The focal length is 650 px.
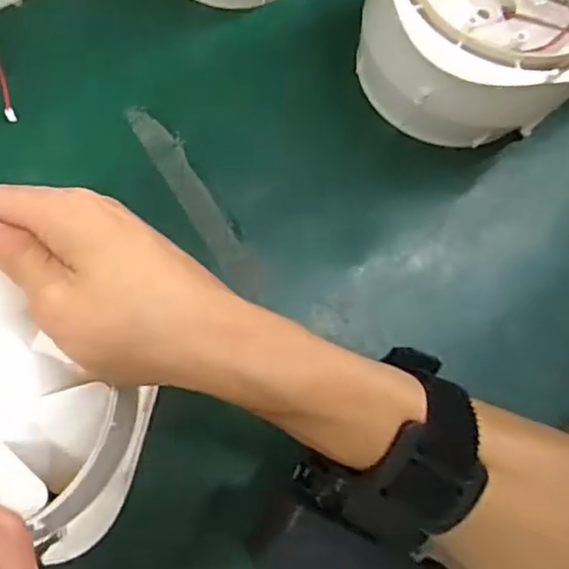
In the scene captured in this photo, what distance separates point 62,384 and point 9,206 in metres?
0.077

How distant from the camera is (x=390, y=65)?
0.378 m

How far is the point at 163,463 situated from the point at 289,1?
0.986 ft

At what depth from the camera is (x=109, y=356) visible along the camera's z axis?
0.751ft

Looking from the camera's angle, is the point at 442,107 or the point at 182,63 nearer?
the point at 442,107

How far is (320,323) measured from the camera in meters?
0.379

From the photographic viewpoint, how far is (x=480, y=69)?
1.059ft

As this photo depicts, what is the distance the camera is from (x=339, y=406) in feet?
0.792

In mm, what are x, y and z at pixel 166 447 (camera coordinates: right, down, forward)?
(-63, 79, 341)

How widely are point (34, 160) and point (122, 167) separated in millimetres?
54

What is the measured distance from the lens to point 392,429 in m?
0.252

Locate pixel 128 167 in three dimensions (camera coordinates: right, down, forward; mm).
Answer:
(-94, -71, 374)

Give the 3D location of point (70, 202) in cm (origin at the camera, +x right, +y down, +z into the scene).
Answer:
(-8.2, -3.1, 23.7)

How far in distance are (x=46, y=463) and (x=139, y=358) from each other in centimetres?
8.1

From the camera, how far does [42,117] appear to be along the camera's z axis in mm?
370

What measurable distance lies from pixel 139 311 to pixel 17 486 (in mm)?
90

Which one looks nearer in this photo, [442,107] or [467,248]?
[442,107]

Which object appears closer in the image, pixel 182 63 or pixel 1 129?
pixel 1 129

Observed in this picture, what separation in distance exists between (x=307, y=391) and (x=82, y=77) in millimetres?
257

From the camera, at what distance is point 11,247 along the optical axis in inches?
9.73

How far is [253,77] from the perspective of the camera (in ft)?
1.359
